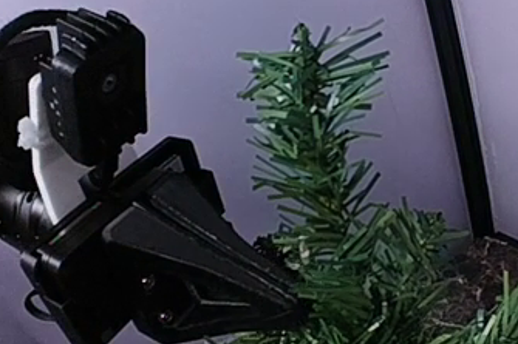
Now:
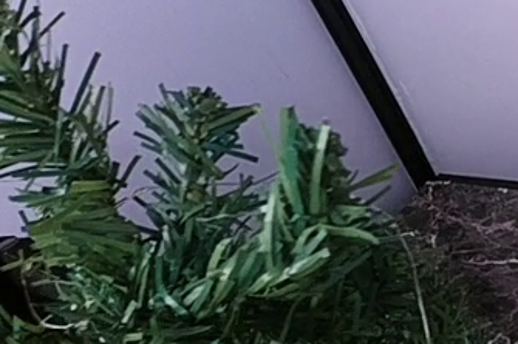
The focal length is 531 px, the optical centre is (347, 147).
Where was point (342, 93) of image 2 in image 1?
[436, 136]
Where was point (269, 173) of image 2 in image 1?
hidden
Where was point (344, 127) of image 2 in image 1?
[428, 167]
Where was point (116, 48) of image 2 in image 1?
[253, 42]
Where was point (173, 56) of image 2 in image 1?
hidden
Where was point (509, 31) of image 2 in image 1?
out of view
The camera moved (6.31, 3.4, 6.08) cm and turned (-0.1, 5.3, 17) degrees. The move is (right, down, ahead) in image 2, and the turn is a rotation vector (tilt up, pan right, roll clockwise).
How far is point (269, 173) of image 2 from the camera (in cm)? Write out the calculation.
Same point in image 1: hidden, so can't triangulate
Depth ≈ 74.3 cm
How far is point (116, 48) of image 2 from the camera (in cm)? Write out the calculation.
Same point in image 1: (253, 42)
Lens distortion: too large to triangulate
Depth ≈ 59.8 cm
